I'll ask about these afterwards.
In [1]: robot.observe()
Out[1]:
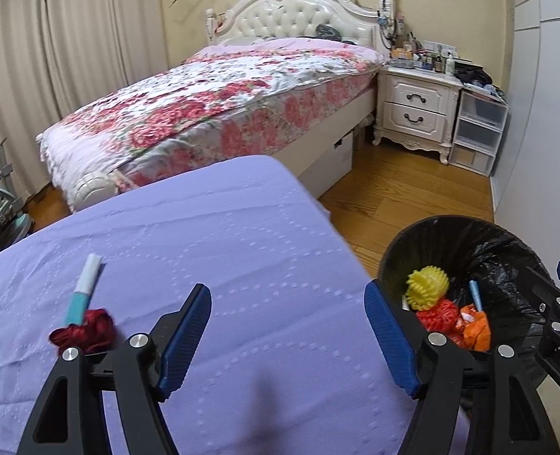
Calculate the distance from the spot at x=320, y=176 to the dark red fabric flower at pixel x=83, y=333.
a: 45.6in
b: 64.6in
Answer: a
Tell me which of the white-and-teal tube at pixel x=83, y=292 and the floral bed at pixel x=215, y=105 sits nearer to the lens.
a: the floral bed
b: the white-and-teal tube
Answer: b
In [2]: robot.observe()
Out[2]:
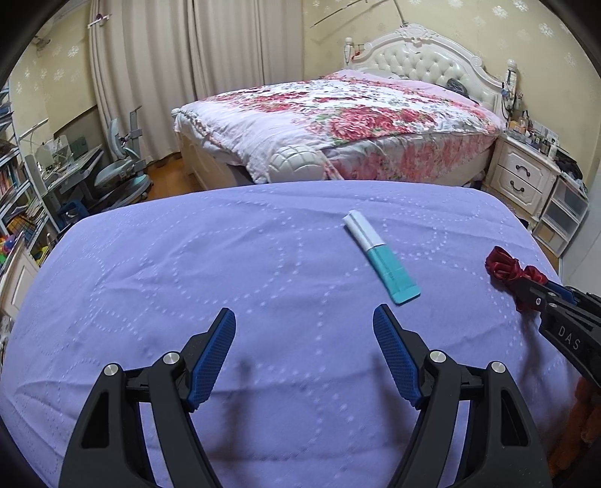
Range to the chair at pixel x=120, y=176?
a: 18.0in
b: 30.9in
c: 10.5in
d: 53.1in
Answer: d
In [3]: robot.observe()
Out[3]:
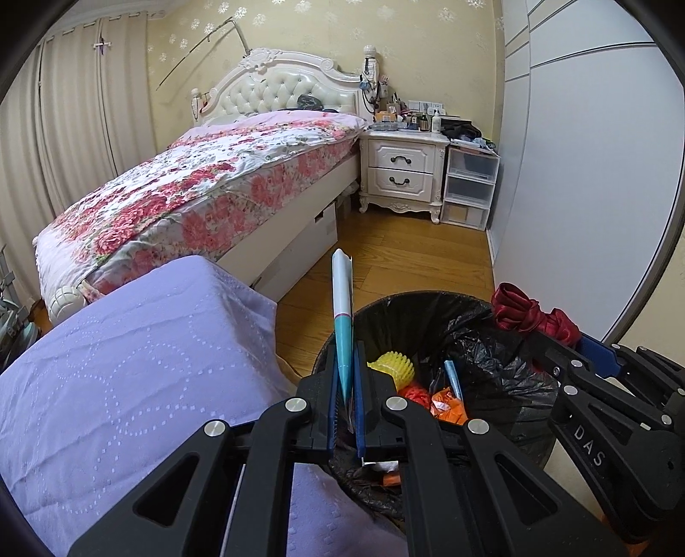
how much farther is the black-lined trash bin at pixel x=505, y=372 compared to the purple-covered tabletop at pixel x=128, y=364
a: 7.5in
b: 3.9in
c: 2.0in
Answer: b
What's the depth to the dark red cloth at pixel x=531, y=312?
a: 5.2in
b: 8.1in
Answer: a
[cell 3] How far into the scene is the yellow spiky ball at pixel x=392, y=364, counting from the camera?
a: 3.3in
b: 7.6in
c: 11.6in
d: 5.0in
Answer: c
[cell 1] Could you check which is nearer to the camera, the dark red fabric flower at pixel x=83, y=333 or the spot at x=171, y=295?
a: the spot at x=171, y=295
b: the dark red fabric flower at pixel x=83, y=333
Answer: b
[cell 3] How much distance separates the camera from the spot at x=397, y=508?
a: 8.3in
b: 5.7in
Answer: b
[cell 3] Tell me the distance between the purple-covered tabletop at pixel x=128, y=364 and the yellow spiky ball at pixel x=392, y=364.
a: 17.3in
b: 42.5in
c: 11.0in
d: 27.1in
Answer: c
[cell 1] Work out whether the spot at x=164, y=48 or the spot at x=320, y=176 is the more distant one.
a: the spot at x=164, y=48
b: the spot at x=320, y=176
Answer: a
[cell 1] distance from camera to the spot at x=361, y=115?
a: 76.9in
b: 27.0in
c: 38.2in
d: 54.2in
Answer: d
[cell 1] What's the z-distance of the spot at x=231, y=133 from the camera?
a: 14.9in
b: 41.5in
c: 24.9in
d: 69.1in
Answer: c
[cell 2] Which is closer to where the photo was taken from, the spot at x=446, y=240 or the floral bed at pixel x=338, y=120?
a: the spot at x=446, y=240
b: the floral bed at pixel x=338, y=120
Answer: a
